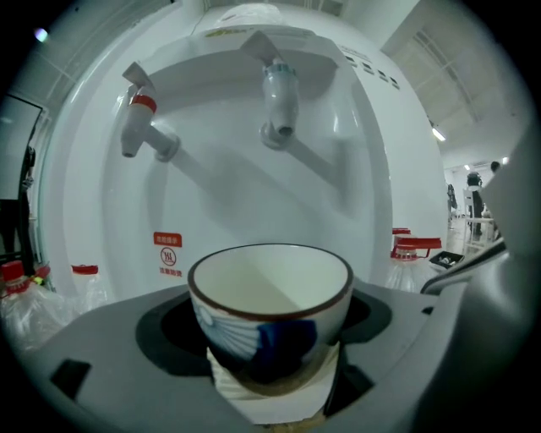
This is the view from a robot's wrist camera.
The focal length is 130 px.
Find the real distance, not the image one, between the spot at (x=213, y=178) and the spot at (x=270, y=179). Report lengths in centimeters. 4.3 cm.
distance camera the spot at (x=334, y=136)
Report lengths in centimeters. 9.2 cm.
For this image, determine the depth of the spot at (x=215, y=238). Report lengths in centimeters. 9.1 cm.
